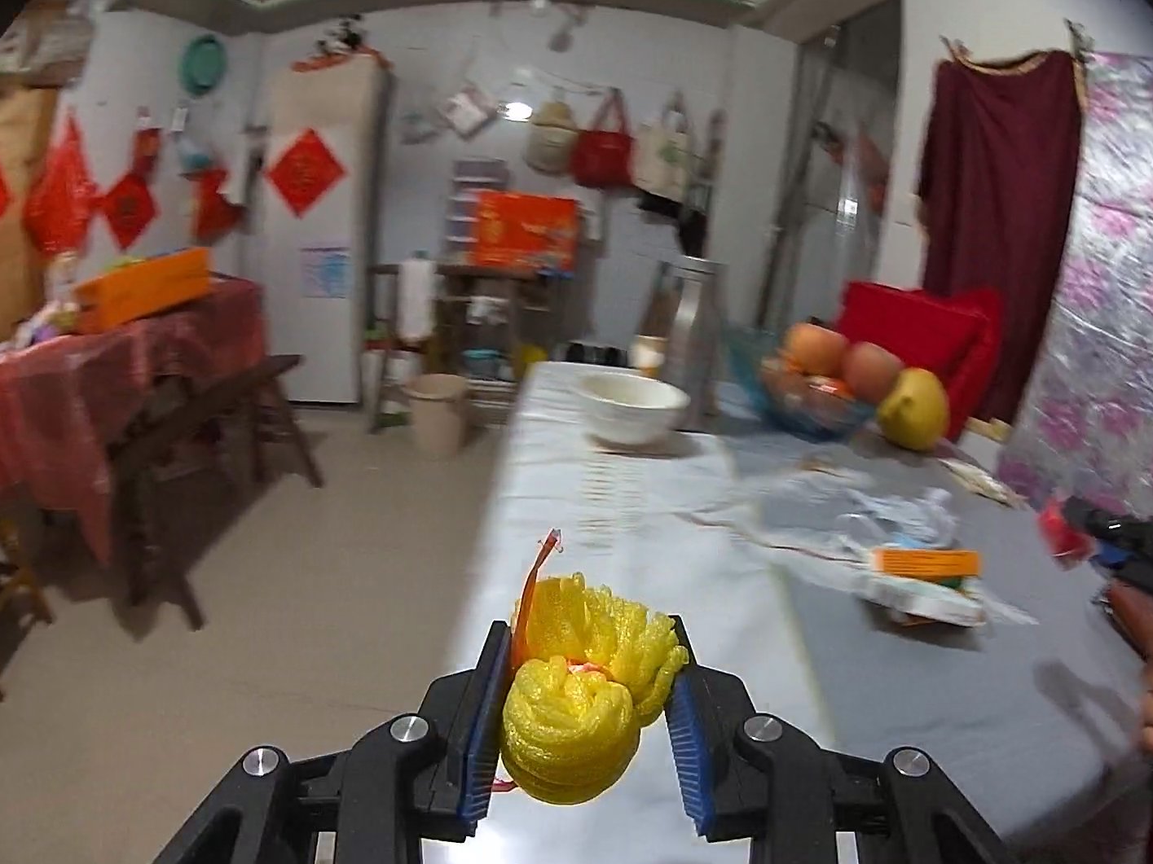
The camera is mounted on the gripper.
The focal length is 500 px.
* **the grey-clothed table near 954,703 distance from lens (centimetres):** 25.6
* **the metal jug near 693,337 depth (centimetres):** 55.5
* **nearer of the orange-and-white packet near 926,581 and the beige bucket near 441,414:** orange-and-white packet
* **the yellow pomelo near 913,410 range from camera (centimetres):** 63.9
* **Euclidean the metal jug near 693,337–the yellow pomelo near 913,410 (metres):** 0.385
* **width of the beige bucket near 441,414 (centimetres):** 25.3
